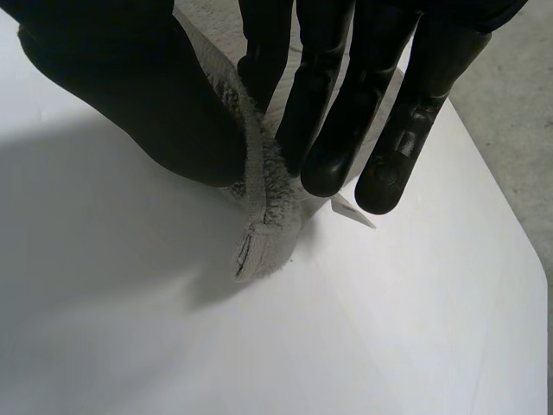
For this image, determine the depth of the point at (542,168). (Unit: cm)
56.7 centimeters
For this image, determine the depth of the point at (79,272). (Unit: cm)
12.2 centimeters
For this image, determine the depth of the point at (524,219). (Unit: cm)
60.4 centimeters
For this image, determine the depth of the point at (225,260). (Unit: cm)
16.0 centimeters
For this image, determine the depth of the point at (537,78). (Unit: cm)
53.2 centimeters
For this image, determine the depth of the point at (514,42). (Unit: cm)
53.5 centimeters
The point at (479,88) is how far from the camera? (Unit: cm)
58.2 centimeters
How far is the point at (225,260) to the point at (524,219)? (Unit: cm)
64.9 centimeters
